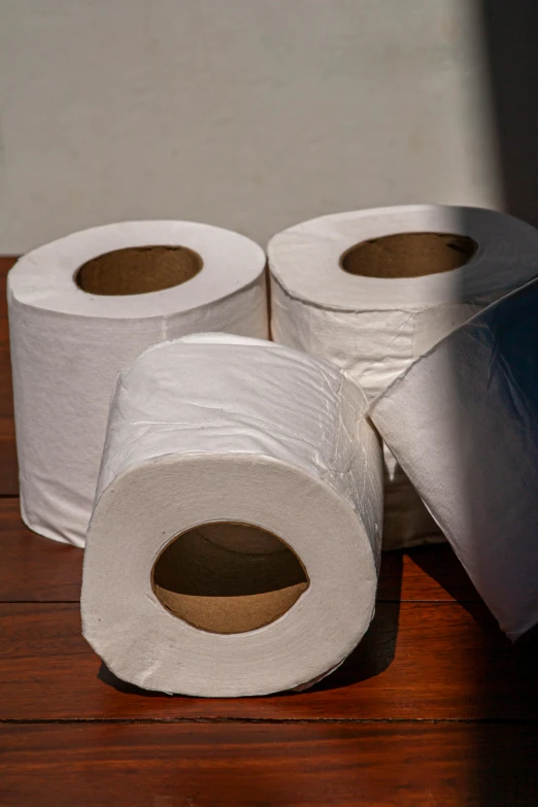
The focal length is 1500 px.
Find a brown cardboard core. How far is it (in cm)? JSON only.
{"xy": [228, 577], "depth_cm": 49.1}
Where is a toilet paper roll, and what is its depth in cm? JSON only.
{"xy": [233, 519], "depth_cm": 43.9}
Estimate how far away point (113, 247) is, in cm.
56.3
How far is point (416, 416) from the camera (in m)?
0.469
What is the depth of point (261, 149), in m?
0.615
